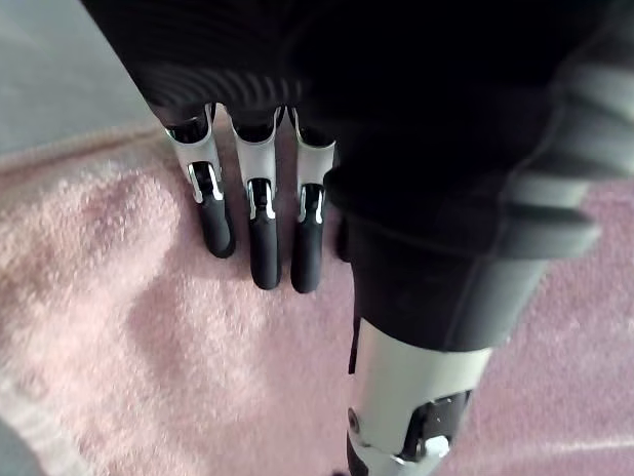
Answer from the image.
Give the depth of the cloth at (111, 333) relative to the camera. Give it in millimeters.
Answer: 150 mm
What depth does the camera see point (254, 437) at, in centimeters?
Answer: 17.4 cm
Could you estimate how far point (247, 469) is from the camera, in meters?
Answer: 0.181 m
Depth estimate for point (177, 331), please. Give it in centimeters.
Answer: 15.2 cm
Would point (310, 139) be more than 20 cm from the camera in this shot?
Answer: no
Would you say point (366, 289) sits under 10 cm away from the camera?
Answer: yes
